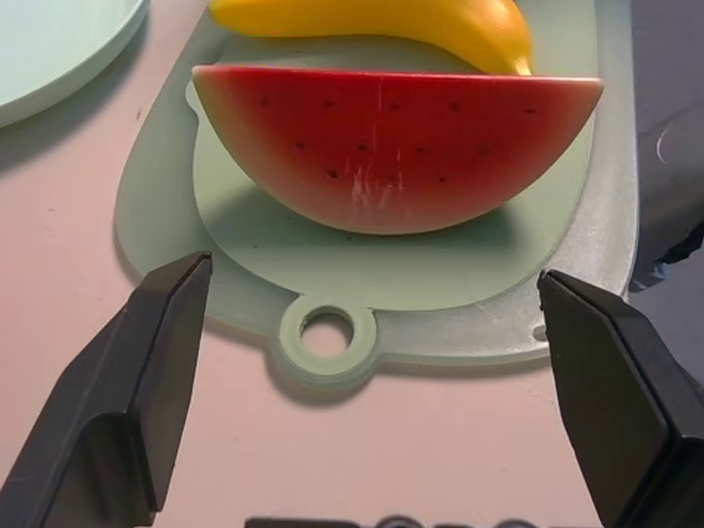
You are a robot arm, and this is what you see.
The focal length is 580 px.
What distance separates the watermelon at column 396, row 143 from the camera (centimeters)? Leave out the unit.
19.0
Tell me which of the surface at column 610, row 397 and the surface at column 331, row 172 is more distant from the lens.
surface at column 331, row 172
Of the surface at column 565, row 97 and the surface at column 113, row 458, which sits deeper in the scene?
surface at column 565, row 97
